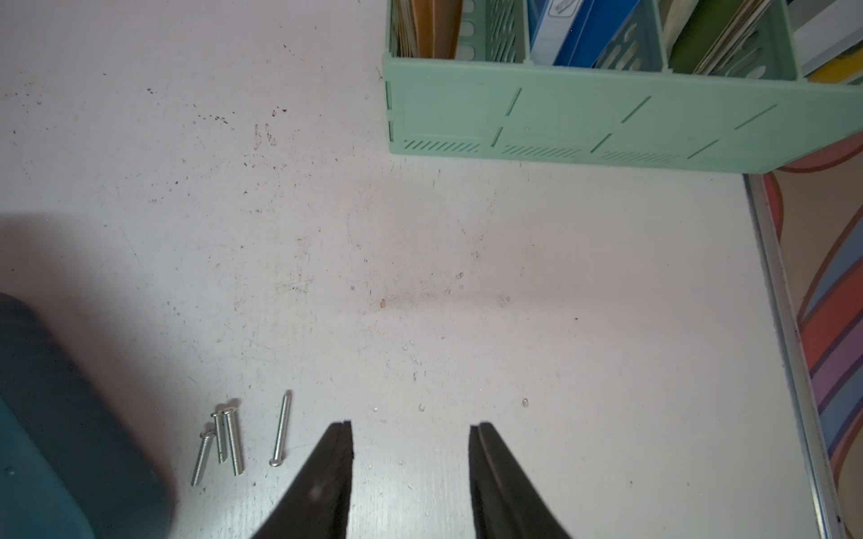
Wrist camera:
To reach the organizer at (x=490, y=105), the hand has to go right.
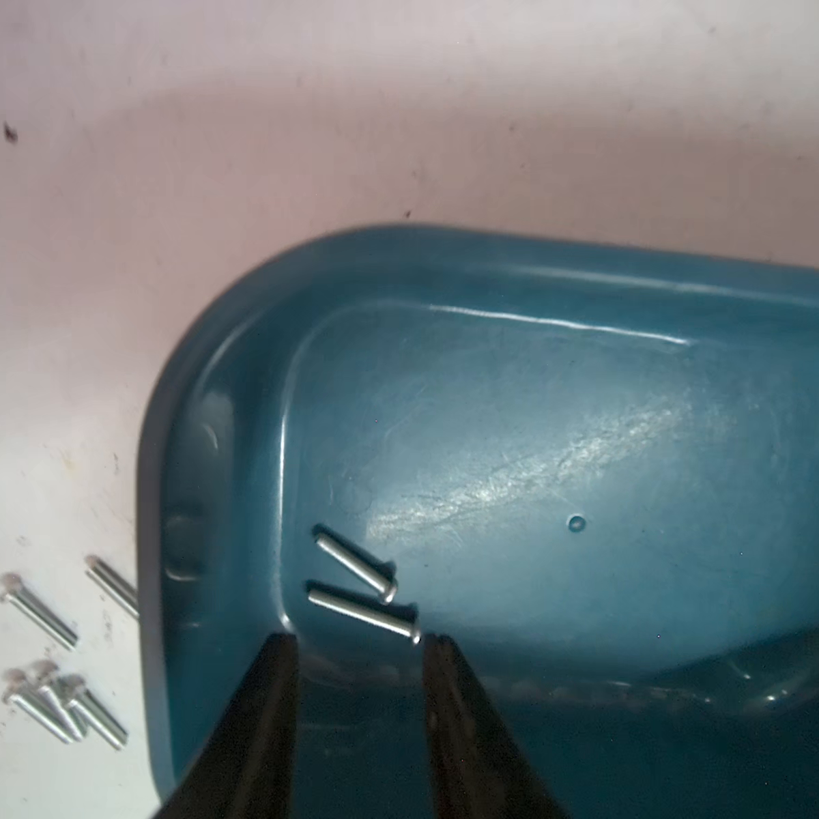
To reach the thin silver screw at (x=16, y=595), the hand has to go left.
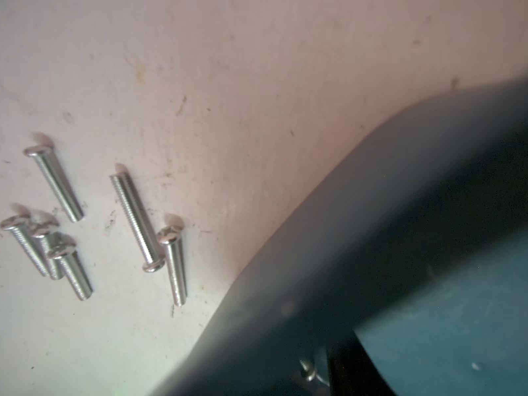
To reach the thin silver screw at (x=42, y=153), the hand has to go left.
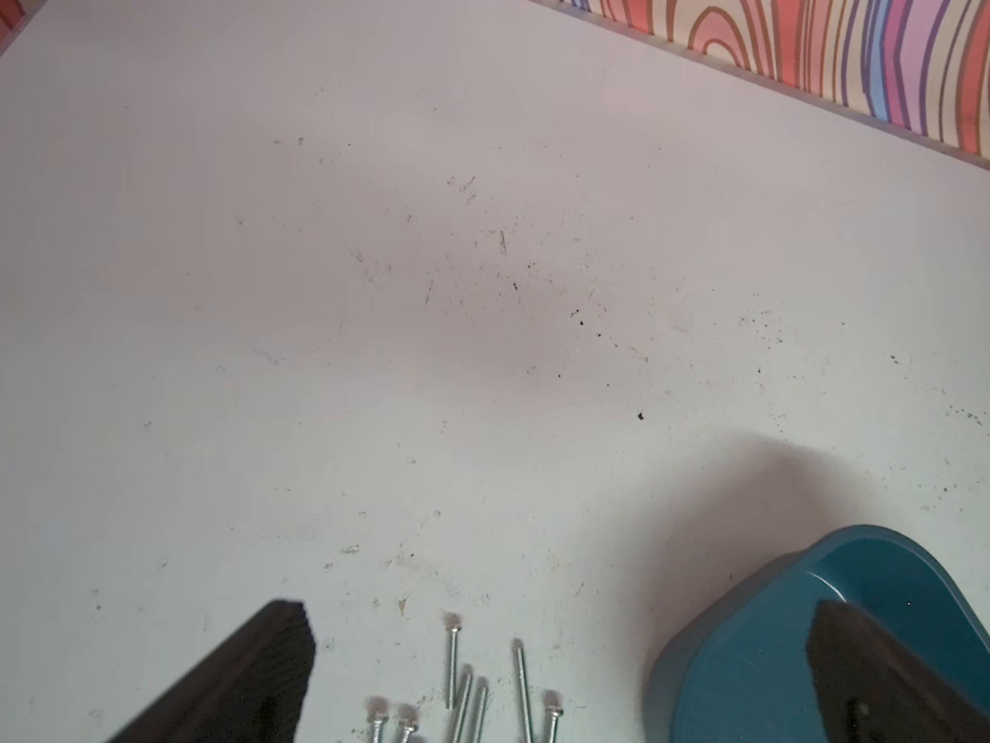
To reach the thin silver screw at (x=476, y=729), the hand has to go left.
